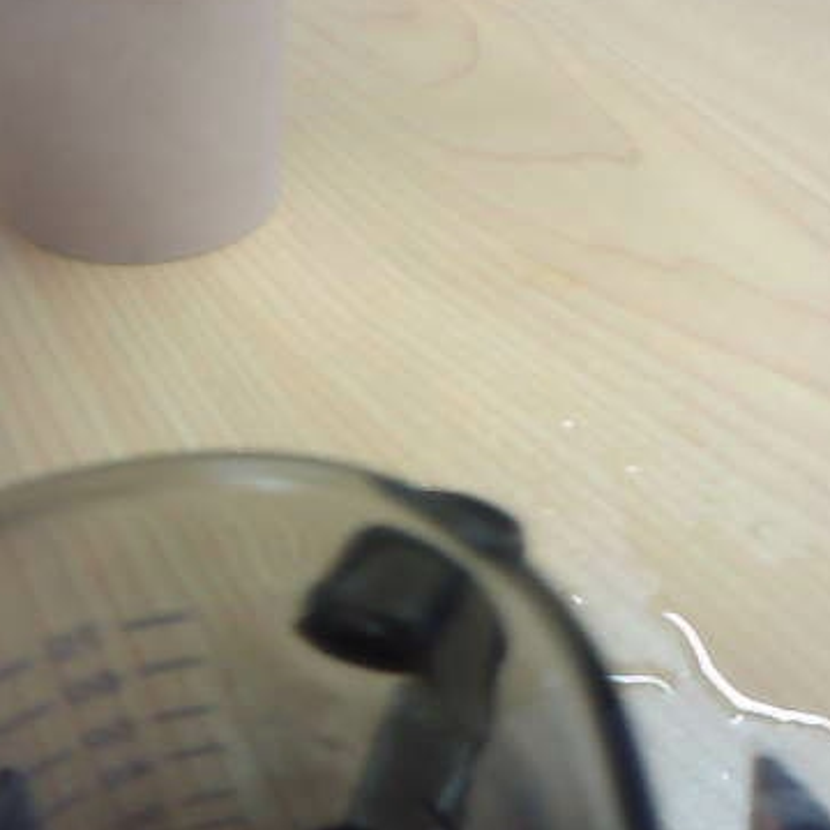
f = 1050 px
Operator: Work out how much the end effector should move sideways and vertically to point at the paper cup at (134,51).
A. right 50 mm, then up 37 mm B. left 50 mm, then up 37 mm C. left 50 mm, then down 37 mm D. right 50 mm, then down 37 mm
Robot: B. left 50 mm, then up 37 mm
Operator: What's the along-axis gap between the gripper tips and the paper cup at (134,51)?
A. 106 mm B. 176 mm
Robot: A. 106 mm
